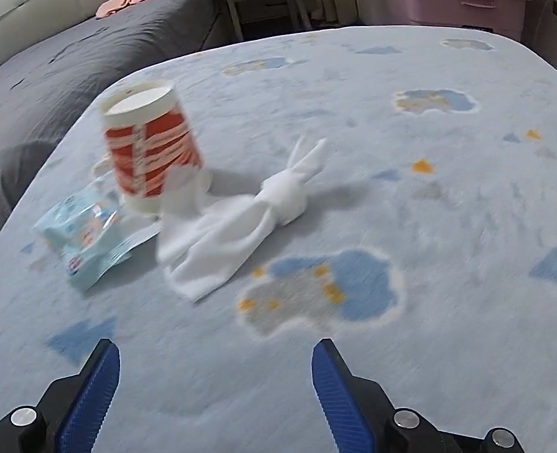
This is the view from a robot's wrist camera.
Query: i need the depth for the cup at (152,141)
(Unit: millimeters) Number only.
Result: 211
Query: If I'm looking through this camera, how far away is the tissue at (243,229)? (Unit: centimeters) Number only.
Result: 20
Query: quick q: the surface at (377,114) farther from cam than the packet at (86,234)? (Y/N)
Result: Y
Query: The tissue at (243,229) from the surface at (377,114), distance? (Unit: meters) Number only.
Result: 0.18
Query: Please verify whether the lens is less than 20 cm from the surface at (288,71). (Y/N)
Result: N
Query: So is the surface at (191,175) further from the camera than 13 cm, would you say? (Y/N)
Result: Y
